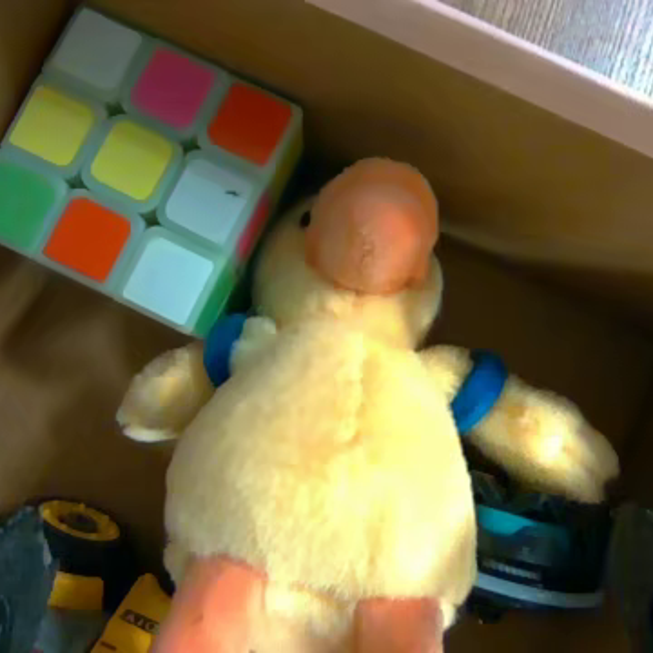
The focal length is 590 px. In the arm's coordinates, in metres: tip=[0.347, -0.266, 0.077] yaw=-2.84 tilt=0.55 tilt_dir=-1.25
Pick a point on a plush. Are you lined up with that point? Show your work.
Plush: pixel (320, 508)
Going straight down, the gripper lands at: (332, 531)
Error right in the image ≈ -0.002 m
Error up in the image ≈ 0.003 m
Image right, in the arm's axes = (cos(yaw), sin(yaw)) = (cos(-2.84), sin(-2.84)) = (-0.955, -0.297)
Image up, in the arm's axes = (-sin(yaw), cos(yaw)) = (0.297, -0.955)
Move = error right × image right + error up × image up = -0.002 × (-0.955, -0.297) + 0.003 × (0.297, -0.955) = (0.003, -0.002) m
New position = tip + move = (0.347, -0.266) + (0.003, -0.002) = (0.350, -0.268) m
Length of the move = √(0.003² + (-0.002)²) = 0.004 m
Lined up (within 0.02 m)? 0.004 < 0.02, so yes
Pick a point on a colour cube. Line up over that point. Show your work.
Colour cube: pixel (142, 164)
Going straight down, the gripper lands at: (332, 531)
Error right in the image ≈ -0.043 m
Error up in the image ≈ 0.072 m
Image right, in the arm's axes = (cos(yaw), sin(yaw)) = (cos(-2.84), sin(-2.84)) = (-0.955, -0.297)
Image up, in the arm's axes = (-sin(yaw), cos(yaw)) = (0.297, -0.955)
Move = error right × image right + error up × image up = -0.043 × (-0.955, -0.297) + 0.072 × (0.297, -0.955) = (0.062, -0.056) m
New position = tip + move = (0.347, -0.266) + (0.062, -0.056) = (0.409, -0.322) m
Length of the move = √(0.062² + (-0.056)²) = 0.084 m
Lined up before the move (within 0.02 m)? 0.084 ≥ 0.02, so no
